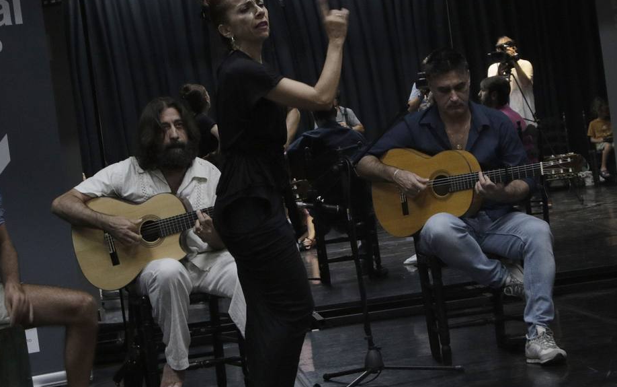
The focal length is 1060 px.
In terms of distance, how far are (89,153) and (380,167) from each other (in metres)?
2.09

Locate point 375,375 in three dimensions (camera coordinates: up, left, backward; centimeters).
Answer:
(-77, -28, -443)

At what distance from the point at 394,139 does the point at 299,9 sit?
170 centimetres

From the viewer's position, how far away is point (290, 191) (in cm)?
354

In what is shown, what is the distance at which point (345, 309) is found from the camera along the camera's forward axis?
621 cm

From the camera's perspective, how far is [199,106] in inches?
234

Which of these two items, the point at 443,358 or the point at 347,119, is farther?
the point at 347,119

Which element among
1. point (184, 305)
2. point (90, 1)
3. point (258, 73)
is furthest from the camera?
point (90, 1)

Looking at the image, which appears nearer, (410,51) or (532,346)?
(532,346)

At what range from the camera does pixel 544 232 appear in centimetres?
443

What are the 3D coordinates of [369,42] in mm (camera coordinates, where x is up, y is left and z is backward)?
(889, -364, -6254)

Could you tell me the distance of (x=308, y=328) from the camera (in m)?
3.39

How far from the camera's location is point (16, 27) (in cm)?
515

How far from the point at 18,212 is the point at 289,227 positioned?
2.23m

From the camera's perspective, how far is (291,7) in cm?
624

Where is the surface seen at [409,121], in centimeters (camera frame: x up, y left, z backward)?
(33, -46, -481)

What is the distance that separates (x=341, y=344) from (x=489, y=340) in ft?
2.69

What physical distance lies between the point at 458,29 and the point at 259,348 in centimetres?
347

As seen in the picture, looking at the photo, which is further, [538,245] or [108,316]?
[108,316]

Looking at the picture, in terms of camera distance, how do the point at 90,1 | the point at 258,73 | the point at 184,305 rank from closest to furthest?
the point at 258,73, the point at 184,305, the point at 90,1

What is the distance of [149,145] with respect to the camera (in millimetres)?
4580

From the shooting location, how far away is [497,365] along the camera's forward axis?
447 centimetres

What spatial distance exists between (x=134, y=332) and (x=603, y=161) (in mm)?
3293
